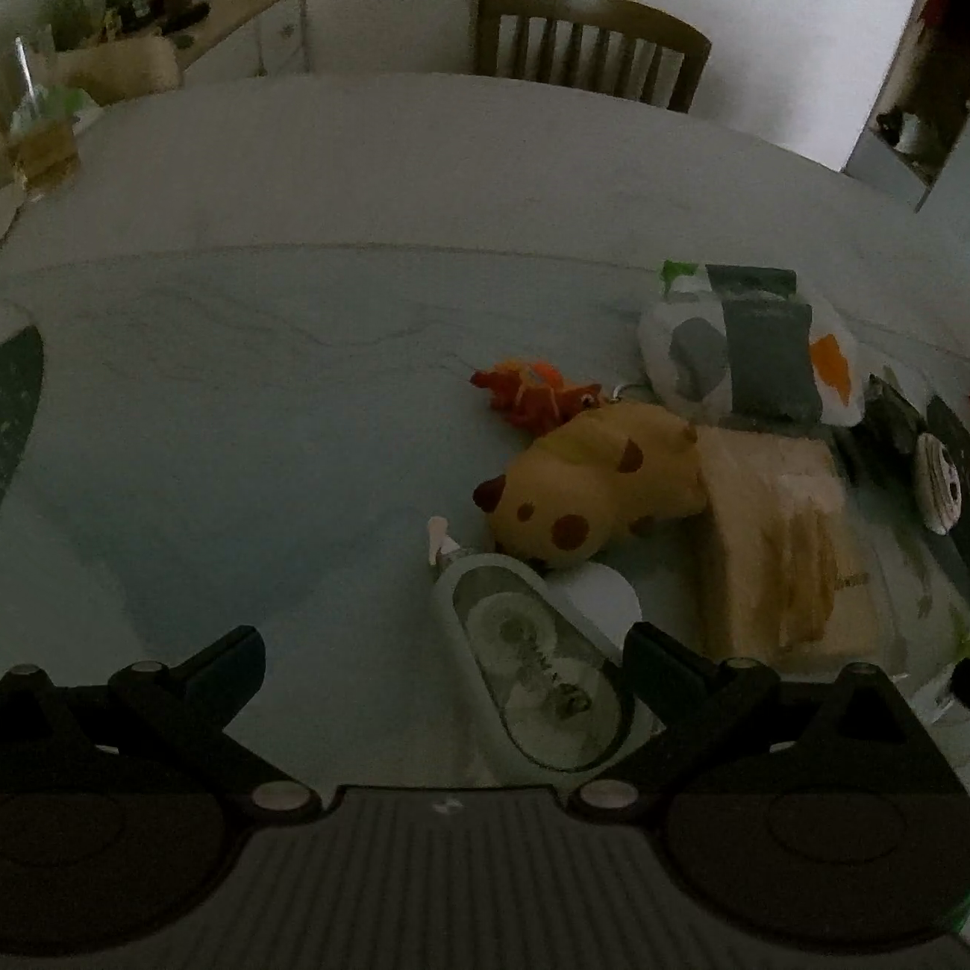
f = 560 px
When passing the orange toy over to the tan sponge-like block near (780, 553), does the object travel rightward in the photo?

yes

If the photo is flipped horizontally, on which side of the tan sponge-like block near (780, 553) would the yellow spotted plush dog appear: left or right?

right

